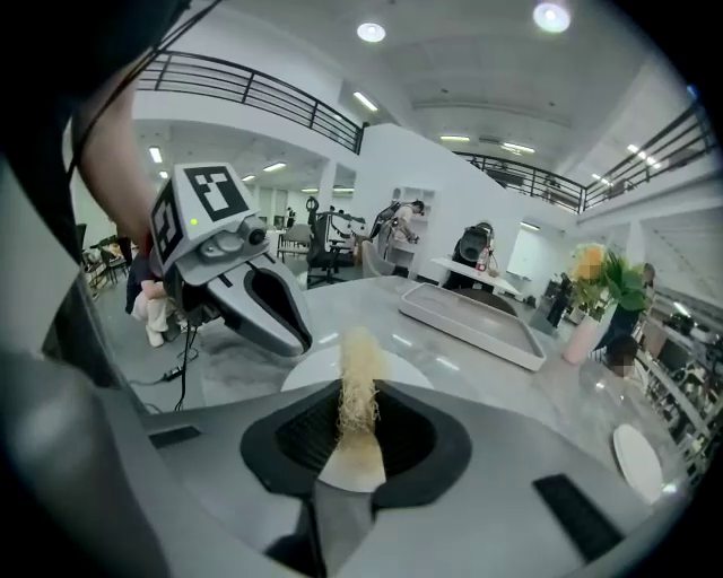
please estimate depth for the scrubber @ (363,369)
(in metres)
0.109 metres
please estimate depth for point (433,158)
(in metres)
2.761 metres
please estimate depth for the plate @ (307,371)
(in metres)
0.169 metres
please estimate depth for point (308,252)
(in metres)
2.050 metres
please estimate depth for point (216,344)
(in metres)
0.175 metres
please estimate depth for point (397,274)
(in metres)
1.449 metres
